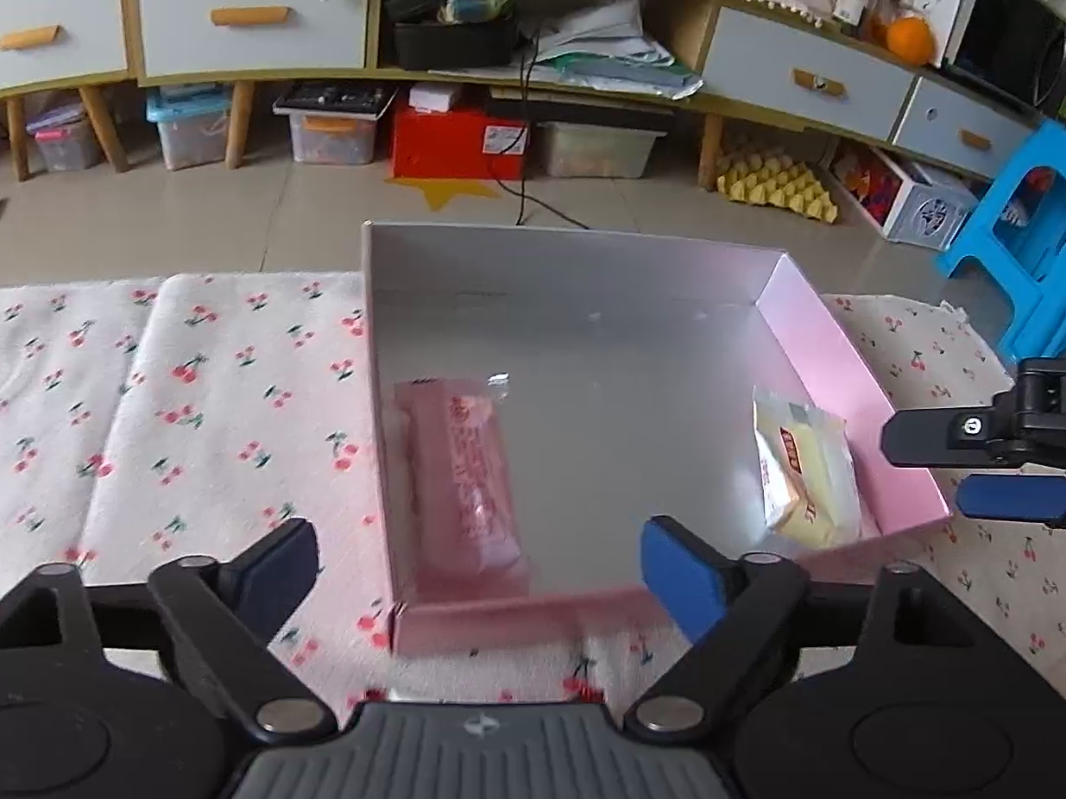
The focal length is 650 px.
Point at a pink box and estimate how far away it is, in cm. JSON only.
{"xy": [625, 349], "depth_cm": 33.8}
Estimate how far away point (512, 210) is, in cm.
102.5
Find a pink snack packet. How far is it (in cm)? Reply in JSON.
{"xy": [467, 529], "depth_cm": 21.6}
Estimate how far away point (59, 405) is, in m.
0.26
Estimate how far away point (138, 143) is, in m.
1.03
